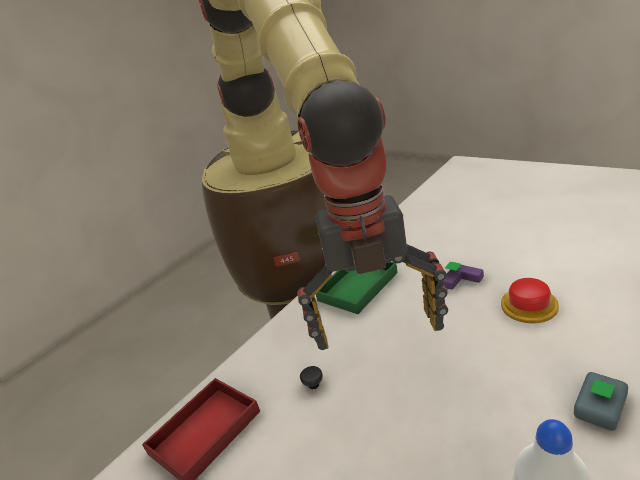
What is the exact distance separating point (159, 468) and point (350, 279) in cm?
53.6

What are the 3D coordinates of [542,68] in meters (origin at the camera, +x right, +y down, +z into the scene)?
(1.257, -0.969, 2.750)

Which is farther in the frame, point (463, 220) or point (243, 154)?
point (463, 220)

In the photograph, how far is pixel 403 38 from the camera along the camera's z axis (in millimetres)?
3174

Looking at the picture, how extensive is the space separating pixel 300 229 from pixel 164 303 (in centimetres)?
165.9

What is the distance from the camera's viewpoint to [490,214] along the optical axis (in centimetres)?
122.8

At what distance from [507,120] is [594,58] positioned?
57.8 cm

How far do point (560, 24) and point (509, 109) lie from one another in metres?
0.538

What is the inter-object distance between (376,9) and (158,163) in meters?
1.737

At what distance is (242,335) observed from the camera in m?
2.210

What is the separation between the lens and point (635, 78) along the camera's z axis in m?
2.502

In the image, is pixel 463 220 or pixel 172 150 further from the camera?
pixel 172 150

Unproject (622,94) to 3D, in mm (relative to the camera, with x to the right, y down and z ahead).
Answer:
(1599, -769, 2574)

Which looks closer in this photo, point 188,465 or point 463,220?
point 188,465

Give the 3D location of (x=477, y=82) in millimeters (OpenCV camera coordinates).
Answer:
(977, -977, 3020)

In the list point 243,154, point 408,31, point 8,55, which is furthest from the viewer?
point 408,31

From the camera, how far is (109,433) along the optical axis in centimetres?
186.4

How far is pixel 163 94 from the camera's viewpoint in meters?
2.644

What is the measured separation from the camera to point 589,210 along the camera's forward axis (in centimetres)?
115.3

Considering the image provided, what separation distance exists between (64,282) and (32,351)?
0.356m

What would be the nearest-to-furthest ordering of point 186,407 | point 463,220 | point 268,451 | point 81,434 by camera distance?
point 268,451, point 186,407, point 463,220, point 81,434

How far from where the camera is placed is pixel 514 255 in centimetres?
106.1

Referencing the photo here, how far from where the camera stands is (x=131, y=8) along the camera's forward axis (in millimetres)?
2427
